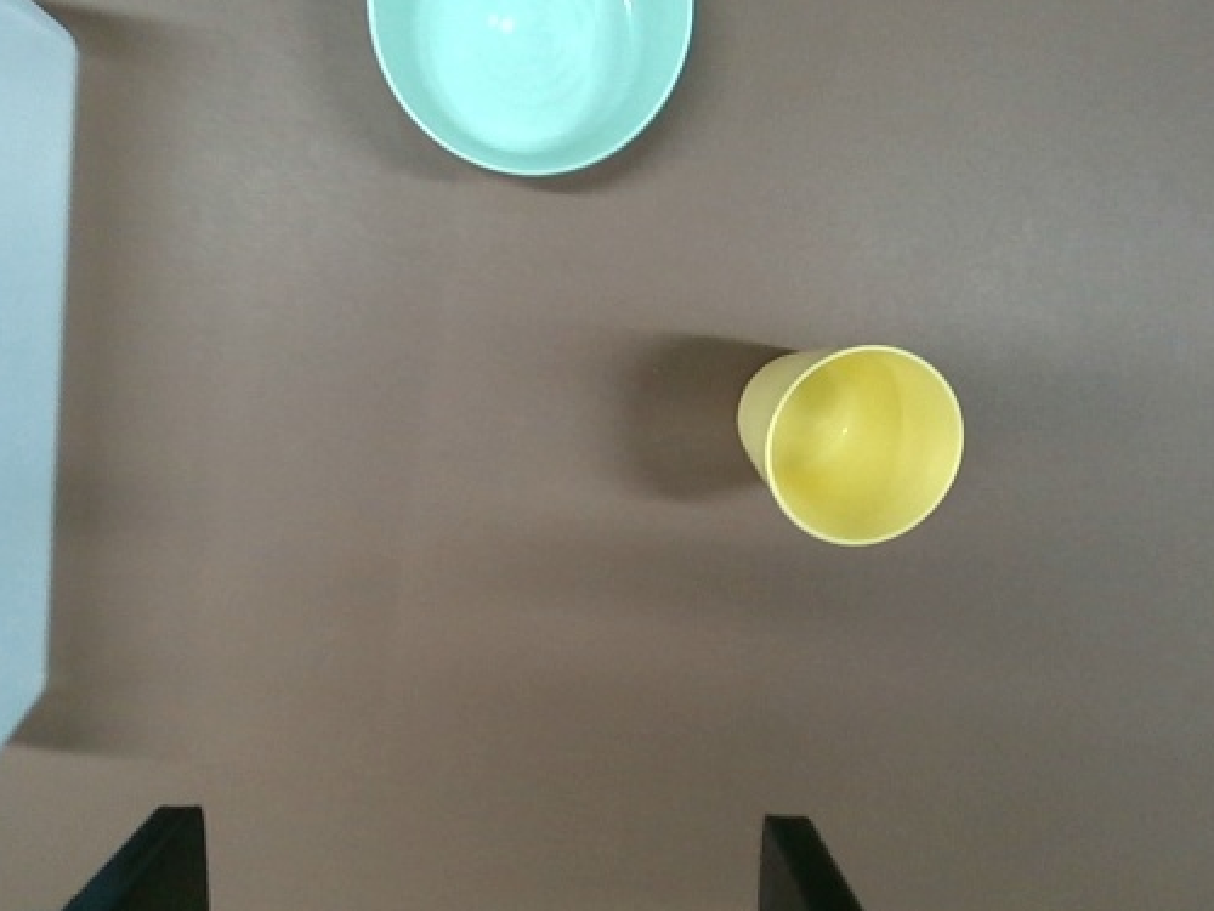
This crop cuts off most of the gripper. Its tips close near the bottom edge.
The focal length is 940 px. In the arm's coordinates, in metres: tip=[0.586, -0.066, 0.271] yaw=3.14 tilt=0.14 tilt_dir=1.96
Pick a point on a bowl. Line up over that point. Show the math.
Bowl: pixel (530, 27)
Where the gripper would land: (488, 515)
Gap right in the image ≈ 0.025 m
Gap up in the image ≈ 0.207 m
Image right, in the arm's axes = (cos(yaw), sin(yaw)) = (cos(3.14), sin(3.14)) = (-1.000, 0.002)
Image up, in the arm's axes = (-sin(yaw), cos(yaw)) = (-0.002, -1.000)
Move = gap right × image right + gap up × image up = 0.025 × (-1.000, 0.002) + 0.207 × (-0.002, -1.000) = (-0.025, -0.207) m
Target = tip + move = (0.586, -0.066) + (-0.025, -0.207) = (0.561, -0.273) m
Length of the move = √((-0.025)² + (-0.207)²) = 0.209 m
Lined up before moving (within 0.02 m)? 0.209 ≥ 0.02, so no
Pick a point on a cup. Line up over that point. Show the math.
Cup: pixel (858, 443)
Where the gripper would land: (488, 515)
Gap right in the image ≈ 0.165 m
Gap up in the image ≈ 0.031 m
Image right, in the arm's axes = (cos(yaw), sin(yaw)) = (cos(3.14), sin(3.14)) = (-1.000, 0.002)
Image up, in the arm's axes = (-sin(yaw), cos(yaw)) = (-0.002, -1.000)
Move = gap right × image right + gap up × image up = 0.165 × (-1.000, 0.002) + 0.031 × (-0.002, -1.000) = (-0.165, -0.031) m
Target = tip + move = (0.586, -0.066) + (-0.165, -0.031) = (0.421, -0.097) m
Length of the move = √((-0.165)² + (-0.031)²) = 0.168 m
Lined up before moving (within 0.02 m)? 0.168 ≥ 0.02, so no
